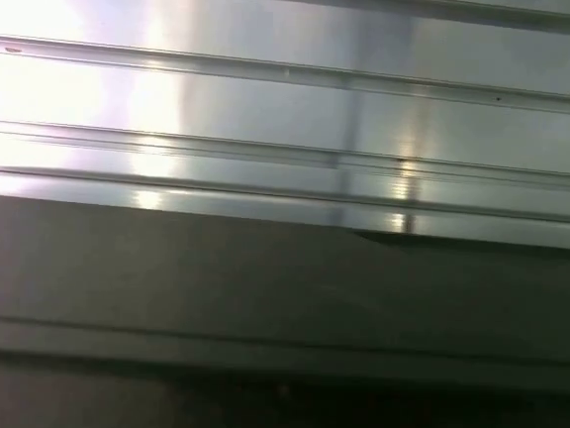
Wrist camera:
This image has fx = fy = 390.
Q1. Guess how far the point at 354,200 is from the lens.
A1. 8.8 inches.

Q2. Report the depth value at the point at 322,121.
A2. 8.8 inches.

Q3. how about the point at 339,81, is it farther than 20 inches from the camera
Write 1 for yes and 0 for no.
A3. 0

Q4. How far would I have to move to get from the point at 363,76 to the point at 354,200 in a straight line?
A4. 2.6 inches.

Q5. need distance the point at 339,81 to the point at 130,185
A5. 5.1 inches.

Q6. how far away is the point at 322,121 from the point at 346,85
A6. 0.9 inches.

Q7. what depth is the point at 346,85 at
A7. 8.6 inches.

